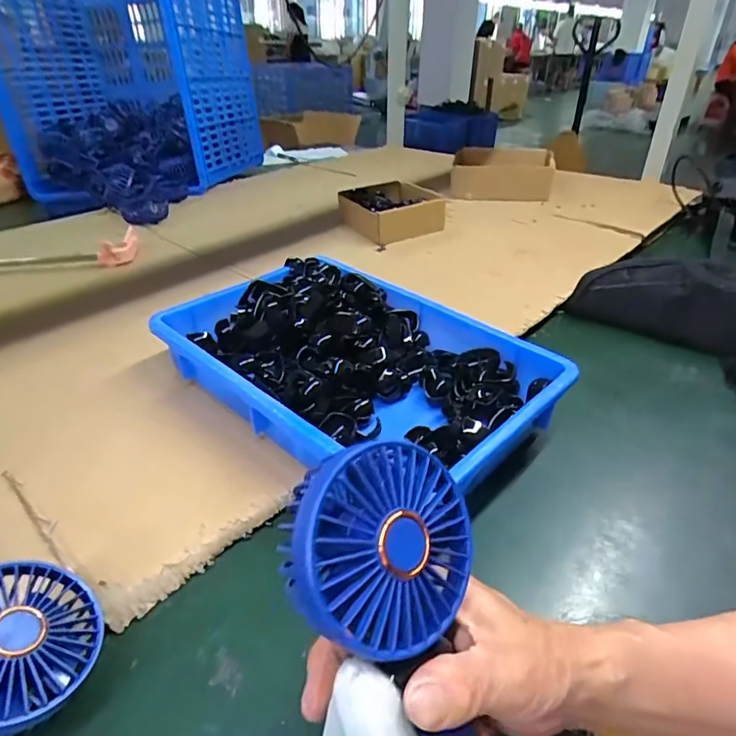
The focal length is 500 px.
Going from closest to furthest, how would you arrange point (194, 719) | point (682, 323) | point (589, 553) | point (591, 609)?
1. point (194, 719)
2. point (591, 609)
3. point (589, 553)
4. point (682, 323)

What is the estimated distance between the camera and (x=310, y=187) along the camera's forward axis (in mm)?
1299

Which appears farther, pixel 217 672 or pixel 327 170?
pixel 327 170

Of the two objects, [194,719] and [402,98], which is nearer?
[194,719]

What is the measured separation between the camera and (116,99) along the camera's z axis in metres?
1.42

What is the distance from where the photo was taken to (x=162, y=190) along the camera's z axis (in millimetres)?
1120

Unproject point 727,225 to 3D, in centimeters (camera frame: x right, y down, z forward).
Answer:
(64.4, -25.5, 90.1)

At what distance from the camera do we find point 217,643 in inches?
12.99

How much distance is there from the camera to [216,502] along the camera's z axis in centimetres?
39.9

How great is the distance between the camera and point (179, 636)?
334mm

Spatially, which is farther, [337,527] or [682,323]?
[682,323]

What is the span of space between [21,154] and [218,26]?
568mm

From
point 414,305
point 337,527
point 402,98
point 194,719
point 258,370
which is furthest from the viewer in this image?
point 402,98

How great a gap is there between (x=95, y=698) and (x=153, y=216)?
919mm

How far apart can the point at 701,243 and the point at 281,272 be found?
81.7cm

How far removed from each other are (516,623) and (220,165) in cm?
125.2

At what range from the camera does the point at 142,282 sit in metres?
0.75

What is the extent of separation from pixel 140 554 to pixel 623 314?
622 mm

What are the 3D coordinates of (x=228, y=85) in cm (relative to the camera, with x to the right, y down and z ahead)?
(-35.0, -71.0, 126.1)

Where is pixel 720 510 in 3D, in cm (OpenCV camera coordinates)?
(31.0, 12.6, 44.2)

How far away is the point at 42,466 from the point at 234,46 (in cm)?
127.9

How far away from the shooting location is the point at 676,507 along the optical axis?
44.6 cm

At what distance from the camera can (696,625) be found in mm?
280
